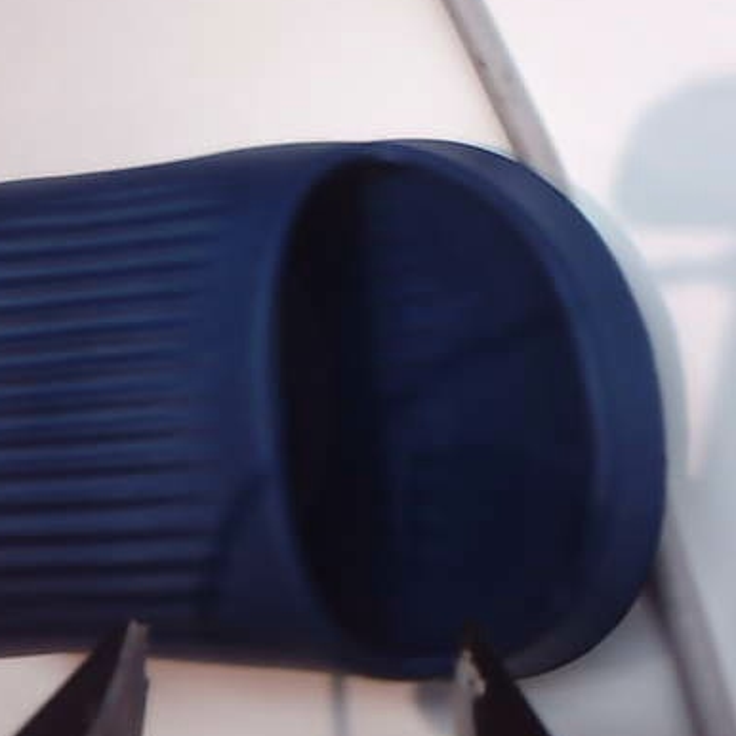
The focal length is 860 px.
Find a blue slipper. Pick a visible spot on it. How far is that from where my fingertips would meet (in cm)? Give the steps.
Where the fingertips would meet: pixel (301, 641), depth ≈ 9.6 cm
Blue slipper: pixel (433, 368), depth ≈ 17.1 cm
Forward = object depth − fingertip depth = 17.1 − 9.6 = 7.5 cm
Right of the fingertips ≈ 1.9 cm
Down from the fingertips ≈ -2.4 cm
Total distance = √(forward² + right² + down²) = √(7.5² + 1.9² + (-2.4)²) = 8.1 cm
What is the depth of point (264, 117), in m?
0.226
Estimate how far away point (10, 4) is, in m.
0.298
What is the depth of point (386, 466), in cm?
17.4
